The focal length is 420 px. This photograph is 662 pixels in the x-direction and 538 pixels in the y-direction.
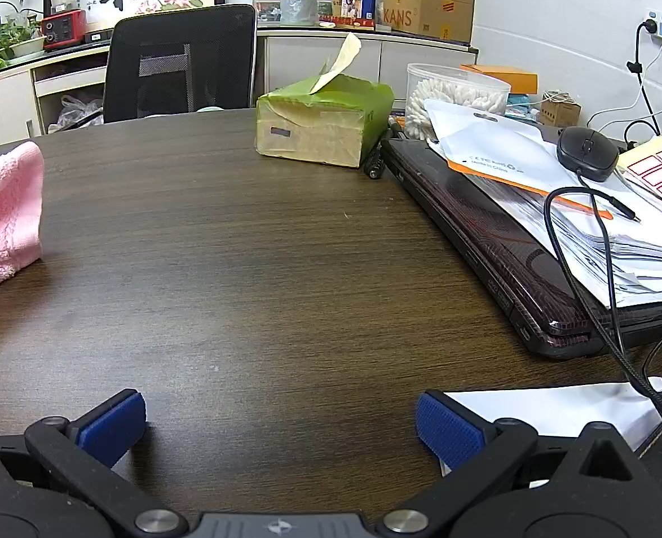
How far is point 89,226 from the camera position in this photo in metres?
0.246

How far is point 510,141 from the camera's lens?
276 mm

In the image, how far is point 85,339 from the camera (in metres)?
0.165

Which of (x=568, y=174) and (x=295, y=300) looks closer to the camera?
(x=295, y=300)

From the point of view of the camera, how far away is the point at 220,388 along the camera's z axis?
0.153 metres

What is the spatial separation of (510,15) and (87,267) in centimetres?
150.8

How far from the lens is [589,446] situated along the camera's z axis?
0.071 metres

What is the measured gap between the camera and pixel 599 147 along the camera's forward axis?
0.975 ft

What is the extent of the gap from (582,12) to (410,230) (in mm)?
1140

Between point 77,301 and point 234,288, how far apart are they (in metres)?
0.082

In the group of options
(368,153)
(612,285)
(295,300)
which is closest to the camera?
(612,285)

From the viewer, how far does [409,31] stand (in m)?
1.442

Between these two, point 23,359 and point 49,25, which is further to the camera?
point 49,25

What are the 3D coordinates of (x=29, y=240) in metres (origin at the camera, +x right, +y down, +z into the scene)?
(-0.171, -0.020, 0.196)

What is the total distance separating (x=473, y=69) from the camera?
105.9cm

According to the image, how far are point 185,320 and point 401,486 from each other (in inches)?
4.63

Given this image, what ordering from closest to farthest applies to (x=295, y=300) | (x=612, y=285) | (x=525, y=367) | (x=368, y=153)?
(x=612, y=285)
(x=525, y=367)
(x=295, y=300)
(x=368, y=153)

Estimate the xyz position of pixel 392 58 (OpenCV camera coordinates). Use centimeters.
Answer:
(23.6, -75.8, 137.4)

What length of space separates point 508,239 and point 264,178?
187mm

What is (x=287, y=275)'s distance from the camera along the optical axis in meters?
0.215

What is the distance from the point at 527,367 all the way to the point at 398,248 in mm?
104

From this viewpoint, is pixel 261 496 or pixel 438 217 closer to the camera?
pixel 261 496

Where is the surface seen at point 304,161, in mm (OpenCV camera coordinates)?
(-21, -91, 346)
